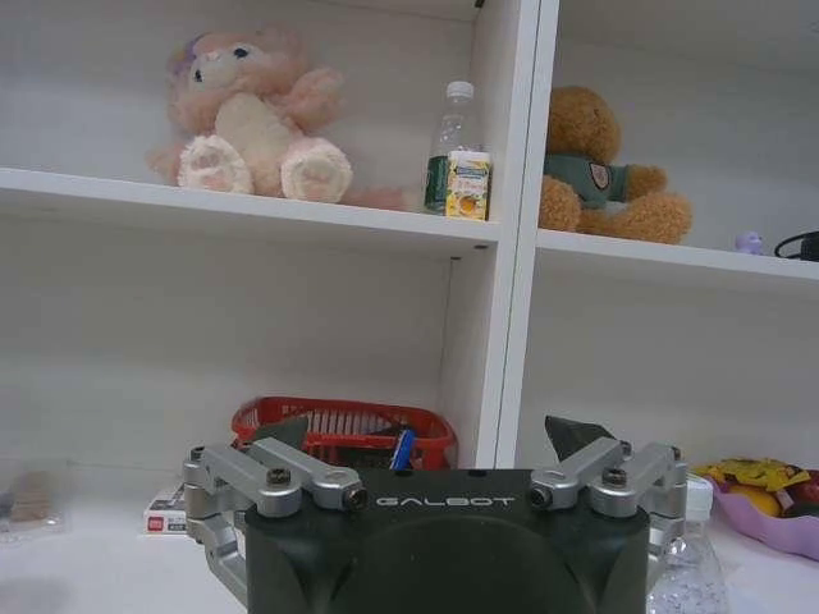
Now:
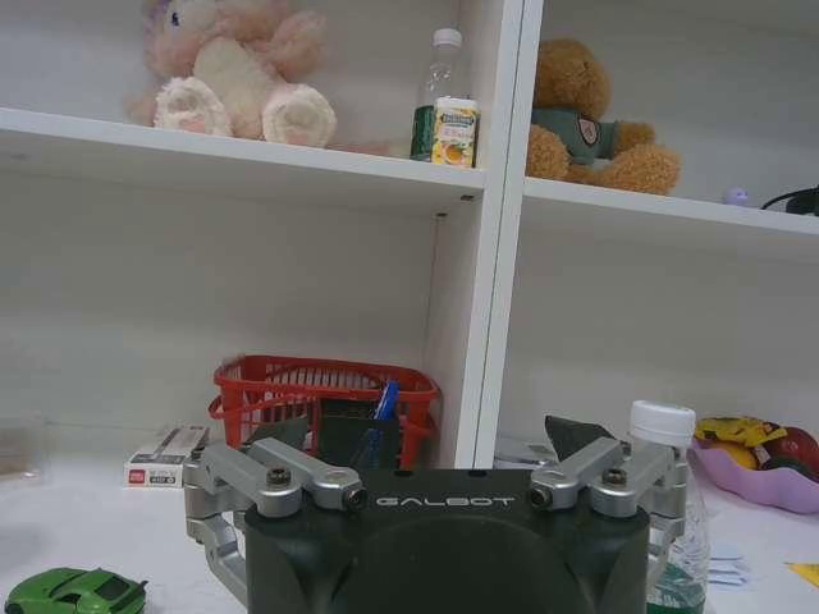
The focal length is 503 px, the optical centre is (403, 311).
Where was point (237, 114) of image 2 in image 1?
[256, 166]
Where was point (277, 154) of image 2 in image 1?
[294, 210]
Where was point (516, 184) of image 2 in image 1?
[529, 236]
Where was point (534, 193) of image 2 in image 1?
[546, 245]
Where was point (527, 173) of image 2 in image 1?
[540, 223]
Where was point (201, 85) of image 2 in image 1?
[223, 142]
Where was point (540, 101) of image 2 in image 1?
[552, 147]
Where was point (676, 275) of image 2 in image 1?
[690, 314]
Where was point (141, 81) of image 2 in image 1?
[165, 132]
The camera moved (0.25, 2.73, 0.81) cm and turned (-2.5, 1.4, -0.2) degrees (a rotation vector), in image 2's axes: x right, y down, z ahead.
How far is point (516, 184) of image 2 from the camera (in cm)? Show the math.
In image 1: (529, 236)
Lens distortion: small
Without the rotation = (529, 236) rotated by (2.5, -1.4, 0.2) degrees = (517, 214)
Disparity in y = 214 - 184 = 30 px
Pixels from centre = 214 - 311 = -97 px
Depth = (focal length * move down - pixels from centre * move ahead) / disparity = (503 * 2.73 - (-97) * 0.81) / 30 = (1373.19 - (-78.57)) / 30 = 1451.76 / 30 = 48.4 cm
